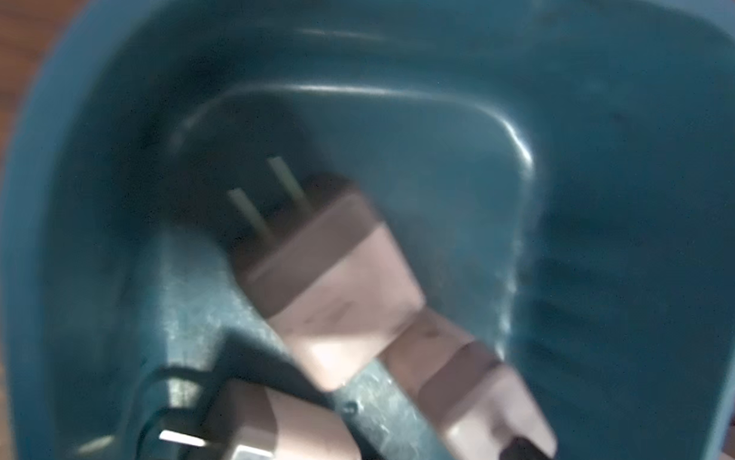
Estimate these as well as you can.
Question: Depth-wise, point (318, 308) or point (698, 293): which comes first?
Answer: point (318, 308)

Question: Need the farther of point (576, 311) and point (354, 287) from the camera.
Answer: point (576, 311)

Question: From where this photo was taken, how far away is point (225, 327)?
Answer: 4.9 inches

